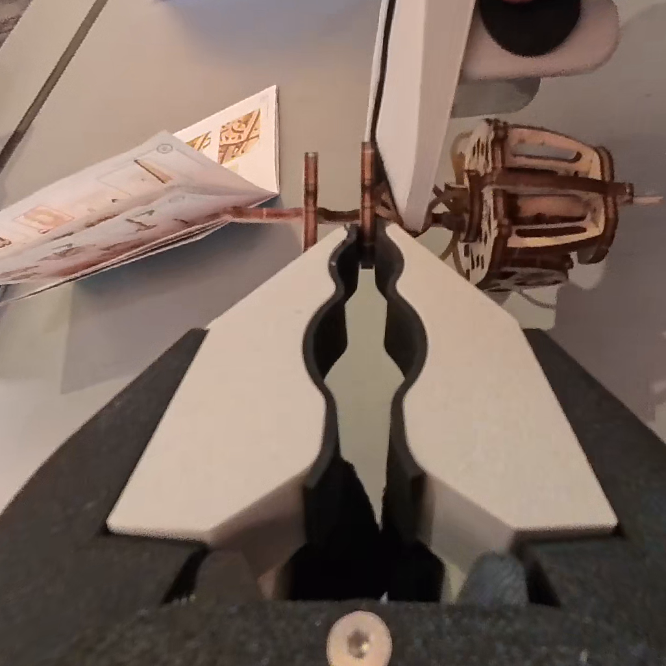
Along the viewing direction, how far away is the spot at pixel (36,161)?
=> approx. 453 millimeters
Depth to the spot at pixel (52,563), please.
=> approx. 65 millimeters
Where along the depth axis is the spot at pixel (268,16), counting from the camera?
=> approx. 365 millimeters
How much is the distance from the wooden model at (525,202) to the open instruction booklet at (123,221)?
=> approx. 199 millimeters
